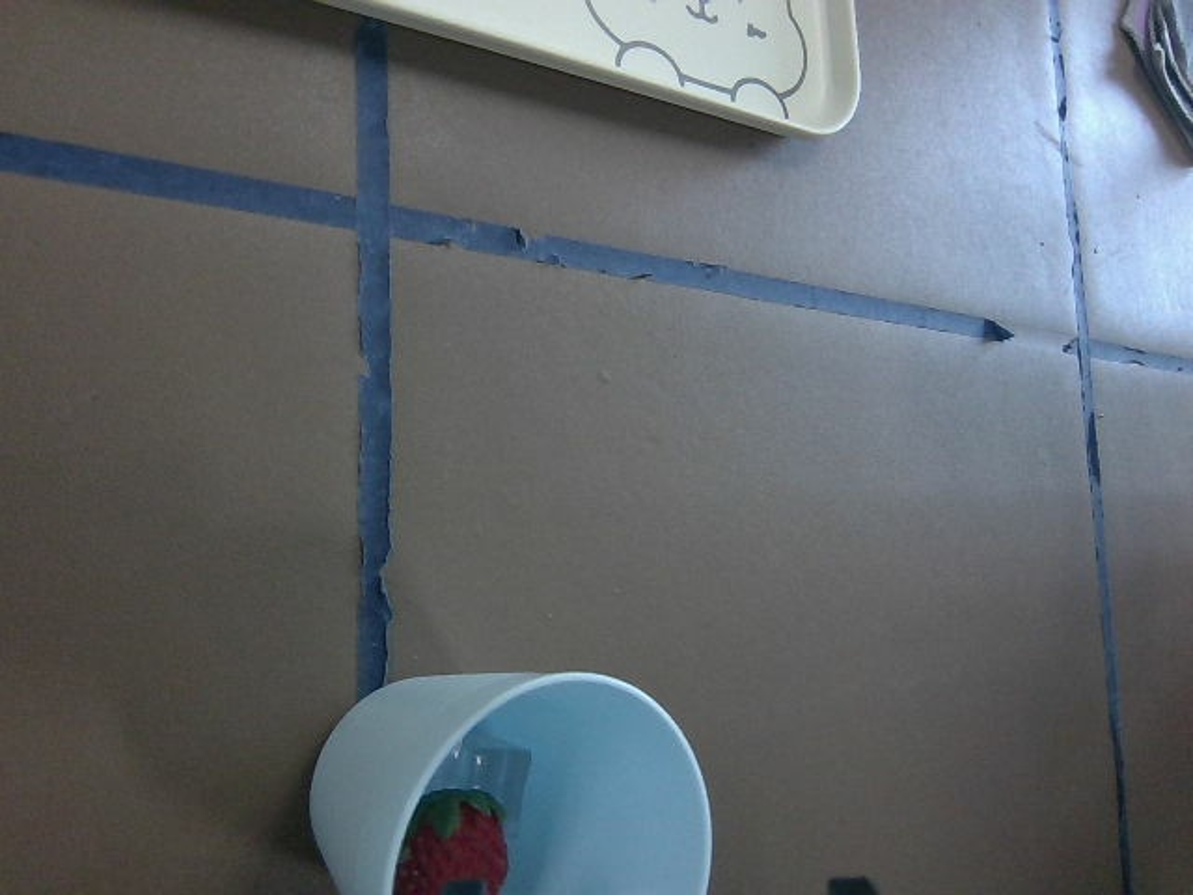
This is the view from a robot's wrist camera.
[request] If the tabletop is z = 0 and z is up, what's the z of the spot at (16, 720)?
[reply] 0.0 cm
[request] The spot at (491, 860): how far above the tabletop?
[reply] 2.9 cm
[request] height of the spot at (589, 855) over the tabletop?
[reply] 4.8 cm
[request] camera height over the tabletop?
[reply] 23.7 cm
